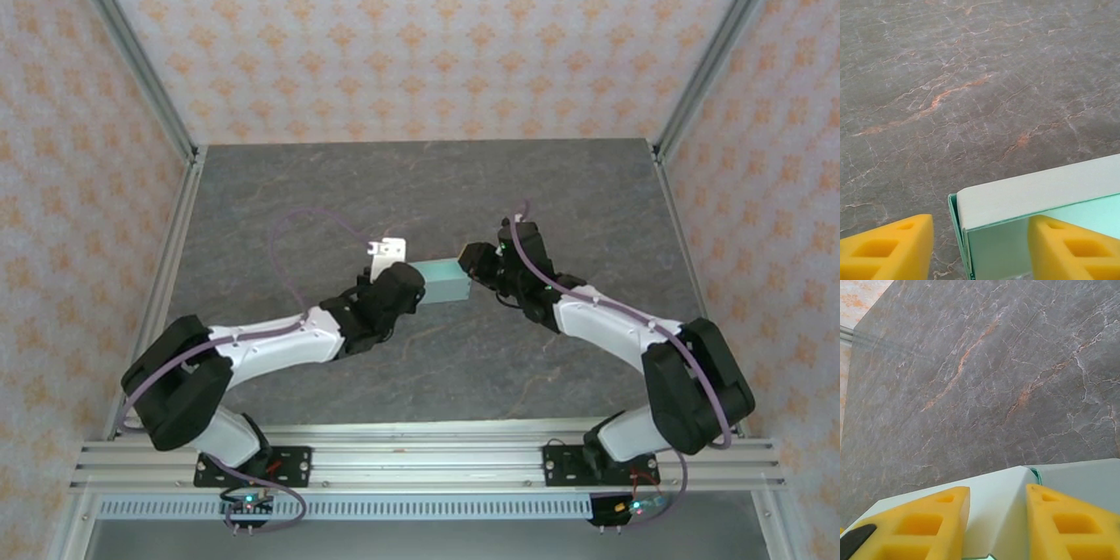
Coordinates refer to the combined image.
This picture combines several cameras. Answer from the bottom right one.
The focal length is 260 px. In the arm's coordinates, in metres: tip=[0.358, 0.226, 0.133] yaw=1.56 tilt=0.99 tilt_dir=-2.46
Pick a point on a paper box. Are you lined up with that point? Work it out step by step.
Paper box: pixel (1081, 478)
Going straight down, the gripper lands at: (1003, 496)
Gap right in the image ≈ 0.004 m
Gap up in the image ≈ 0.005 m
Image right, in the arm's axes = (cos(yaw), sin(yaw)) = (cos(1.56), sin(1.56)) = (0.011, 1.000)
Image up, in the arm's axes = (-sin(yaw), cos(yaw)) = (-1.000, 0.011)
Move = gap right × image right + gap up × image up = 0.004 × (0.011, 1.000) + 0.005 × (-1.000, 0.011) = (-0.005, 0.004) m
Target = tip + move = (0.358, 0.226) + (-0.005, 0.004) = (0.353, 0.230) m
Length of the move = √((-0.005)² + 0.004²) = 0.006 m
Lined up (within 0.02 m)? 0.006 < 0.02, so yes
